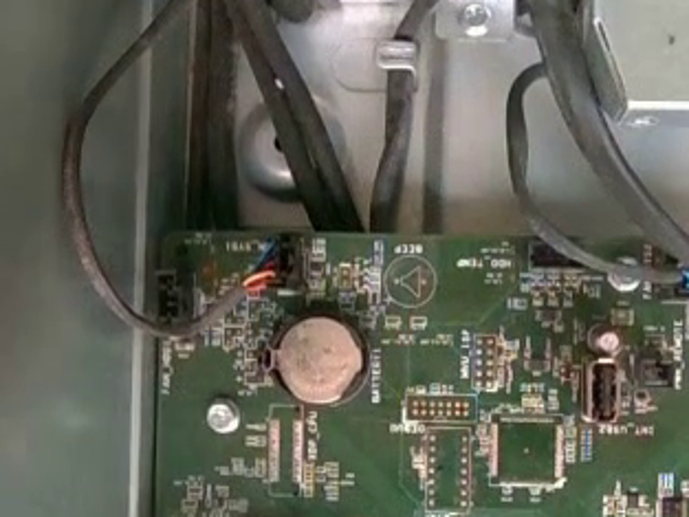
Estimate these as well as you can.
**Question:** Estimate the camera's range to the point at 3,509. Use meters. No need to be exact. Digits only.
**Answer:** 0.16

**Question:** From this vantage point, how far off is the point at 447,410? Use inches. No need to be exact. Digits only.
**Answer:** 8

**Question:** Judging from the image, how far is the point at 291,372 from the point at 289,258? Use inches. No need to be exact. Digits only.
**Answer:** 1

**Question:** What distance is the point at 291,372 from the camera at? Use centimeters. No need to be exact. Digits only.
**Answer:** 20

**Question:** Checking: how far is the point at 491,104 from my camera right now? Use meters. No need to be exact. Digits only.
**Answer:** 0.22

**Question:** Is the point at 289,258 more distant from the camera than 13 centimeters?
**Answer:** yes

